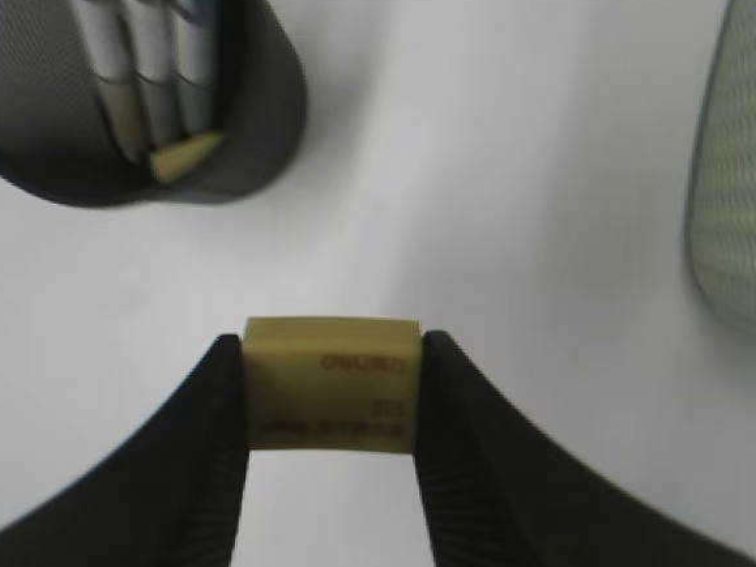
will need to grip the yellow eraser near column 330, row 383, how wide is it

2.9 centimetres

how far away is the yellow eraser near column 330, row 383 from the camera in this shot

10.8 centimetres

